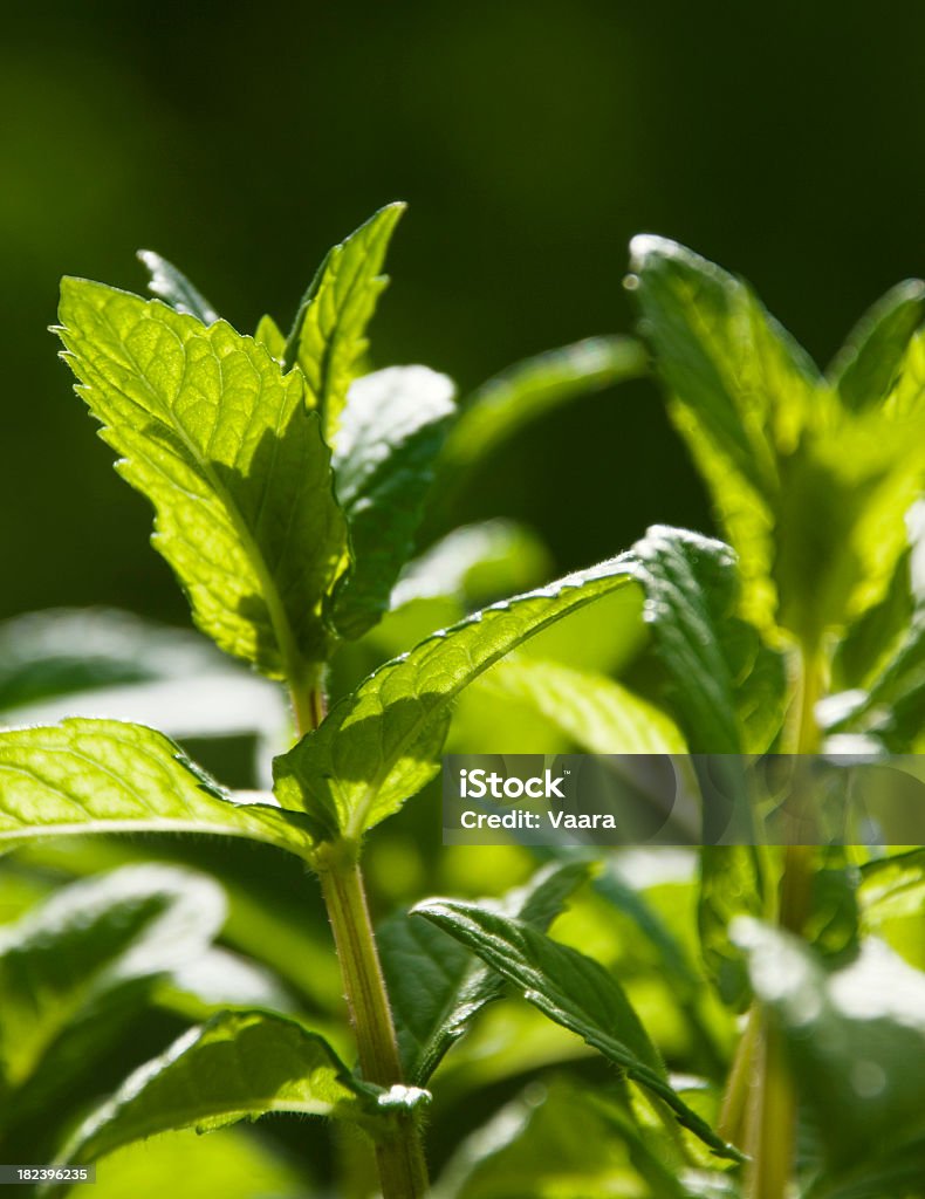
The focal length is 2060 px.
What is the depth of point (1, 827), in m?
0.205
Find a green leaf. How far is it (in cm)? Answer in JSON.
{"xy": [217, 466], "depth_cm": 20.7}
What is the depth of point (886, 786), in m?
0.234
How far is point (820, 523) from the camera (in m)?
0.211
